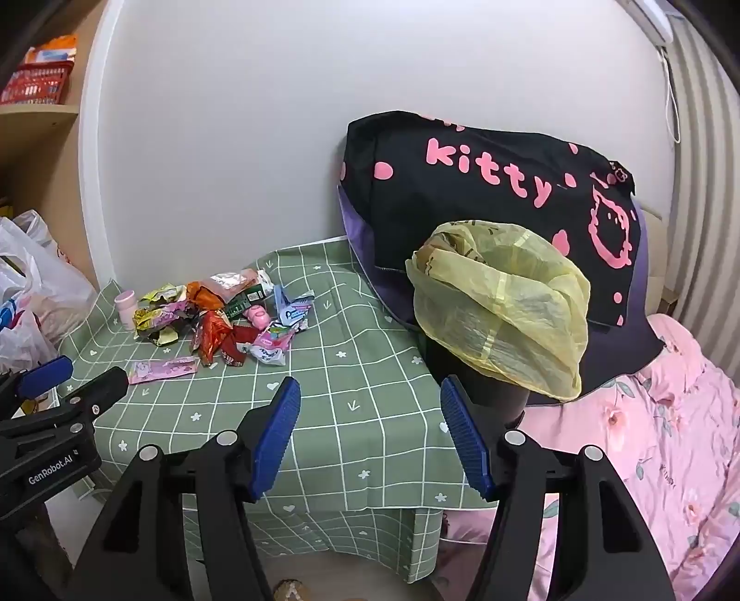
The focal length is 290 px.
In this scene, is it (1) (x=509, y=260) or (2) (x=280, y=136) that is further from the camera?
(2) (x=280, y=136)

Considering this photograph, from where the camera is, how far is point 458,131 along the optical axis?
480 mm

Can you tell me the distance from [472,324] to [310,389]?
203 millimetres

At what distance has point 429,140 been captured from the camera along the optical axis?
1.519 ft

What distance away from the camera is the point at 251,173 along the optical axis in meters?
0.475

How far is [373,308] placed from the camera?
446 millimetres

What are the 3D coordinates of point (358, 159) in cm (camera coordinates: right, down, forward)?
(-2.0, -26.8, 45.7)

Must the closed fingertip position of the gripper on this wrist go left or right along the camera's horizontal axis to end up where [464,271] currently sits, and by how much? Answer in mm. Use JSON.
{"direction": "right", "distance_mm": 98}

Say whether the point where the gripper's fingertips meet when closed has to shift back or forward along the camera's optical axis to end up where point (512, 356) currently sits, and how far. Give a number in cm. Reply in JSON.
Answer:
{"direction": "forward", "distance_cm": 15.7}

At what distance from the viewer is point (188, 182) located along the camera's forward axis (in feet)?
1.455

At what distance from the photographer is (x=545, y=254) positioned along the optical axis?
0.317m

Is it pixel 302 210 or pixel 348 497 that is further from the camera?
pixel 302 210

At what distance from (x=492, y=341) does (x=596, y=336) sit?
2.066 ft

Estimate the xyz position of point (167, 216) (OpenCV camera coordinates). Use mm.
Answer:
(-419, -195, 460)

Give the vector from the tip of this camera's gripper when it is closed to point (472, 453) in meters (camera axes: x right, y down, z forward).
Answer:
(0.030, 0.007, -0.054)

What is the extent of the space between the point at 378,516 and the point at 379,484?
143mm

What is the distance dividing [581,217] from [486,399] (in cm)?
52.1

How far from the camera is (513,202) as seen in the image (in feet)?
1.550

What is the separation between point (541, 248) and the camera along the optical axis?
0.326 m

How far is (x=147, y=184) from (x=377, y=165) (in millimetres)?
473

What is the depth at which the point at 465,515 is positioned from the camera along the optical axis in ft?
1.079

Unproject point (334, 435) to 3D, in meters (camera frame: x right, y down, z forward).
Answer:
(-0.036, 0.128, 0.274)

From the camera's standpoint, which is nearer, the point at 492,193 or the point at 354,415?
the point at 354,415

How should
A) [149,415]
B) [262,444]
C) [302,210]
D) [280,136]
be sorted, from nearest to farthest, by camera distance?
[262,444]
[149,415]
[280,136]
[302,210]

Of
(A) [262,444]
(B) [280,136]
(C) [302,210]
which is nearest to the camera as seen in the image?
(A) [262,444]

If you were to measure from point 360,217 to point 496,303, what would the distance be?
315 millimetres

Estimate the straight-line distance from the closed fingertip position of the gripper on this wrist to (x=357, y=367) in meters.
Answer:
0.247
